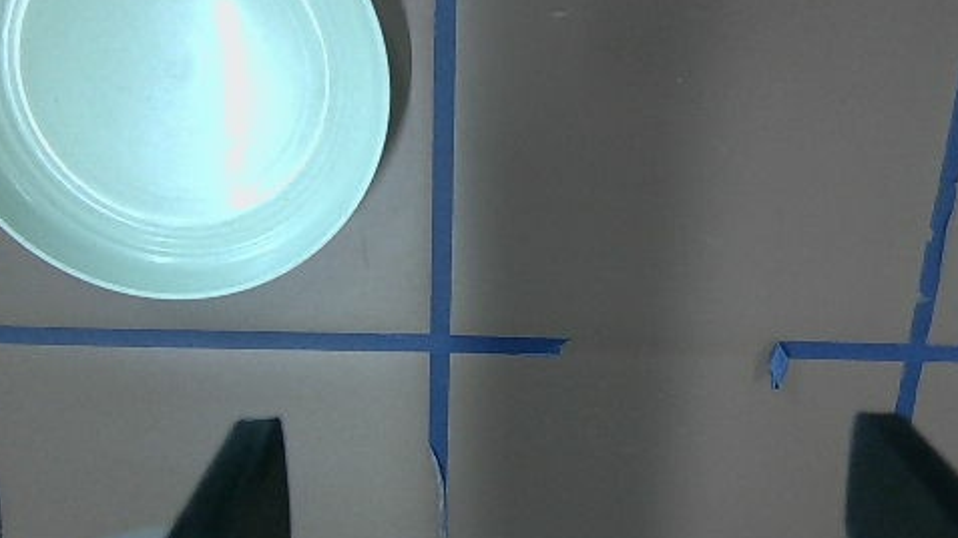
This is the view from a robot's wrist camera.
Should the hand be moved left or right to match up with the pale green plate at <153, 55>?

That's left.

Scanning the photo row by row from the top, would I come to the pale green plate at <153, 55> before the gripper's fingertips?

Yes.

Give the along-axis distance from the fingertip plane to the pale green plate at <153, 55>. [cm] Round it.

Looks like 27 cm.

